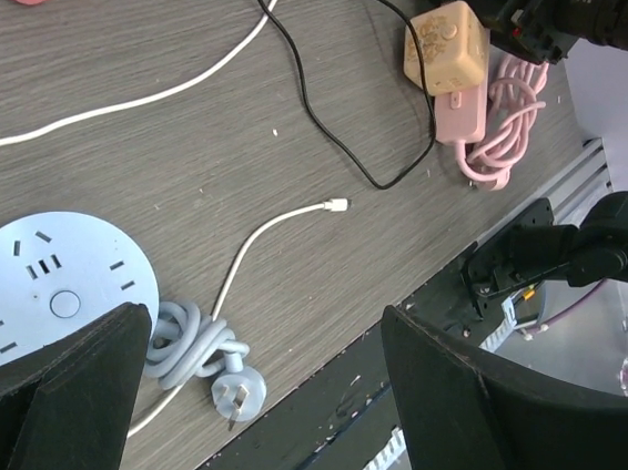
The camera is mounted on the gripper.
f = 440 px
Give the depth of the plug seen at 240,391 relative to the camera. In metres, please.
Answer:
0.29 metres or so.
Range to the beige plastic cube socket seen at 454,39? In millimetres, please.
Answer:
373 millimetres.
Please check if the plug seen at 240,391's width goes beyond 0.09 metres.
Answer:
Nope
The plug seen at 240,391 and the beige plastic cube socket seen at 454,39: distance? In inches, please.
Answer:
Approximately 13 inches.
